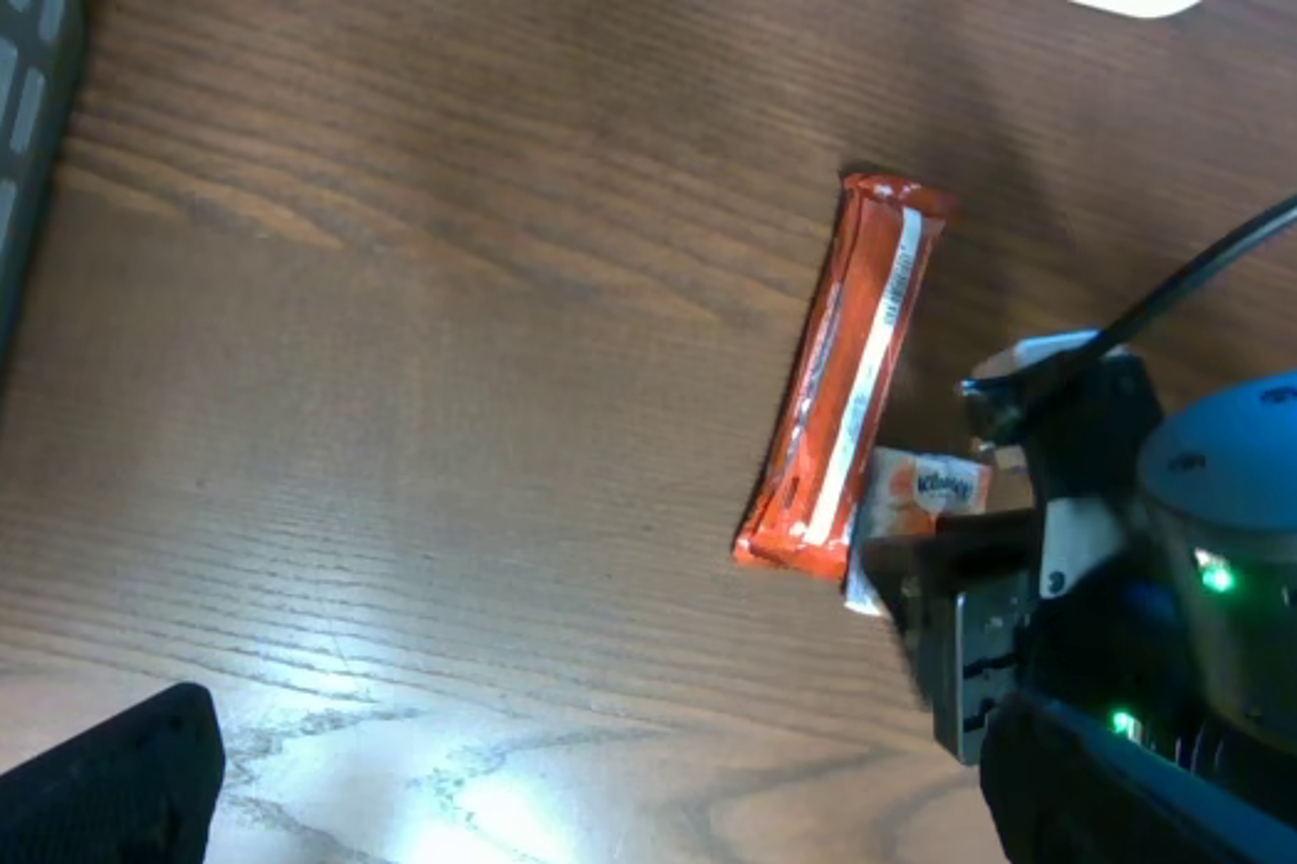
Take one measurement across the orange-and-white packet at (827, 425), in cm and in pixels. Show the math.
Physical size ≈ 17.7 cm
Endpoints: (787, 566), (900, 179)
Size in pixels = √((900 - 787)² + (566 - 179)²) = 403 px
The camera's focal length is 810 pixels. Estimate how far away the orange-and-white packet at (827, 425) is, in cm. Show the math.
Depth = focal length · physical size / size in pixels = 810 · 17.7 / 403 = 35.6 cm
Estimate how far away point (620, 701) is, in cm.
35.5
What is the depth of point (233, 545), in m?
0.32
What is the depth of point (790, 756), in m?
0.37
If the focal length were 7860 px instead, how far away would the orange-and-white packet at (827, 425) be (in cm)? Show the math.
Depth = focal length · physical size / size in pixels = 7860 · 17.7 / 403 = 345.2 cm
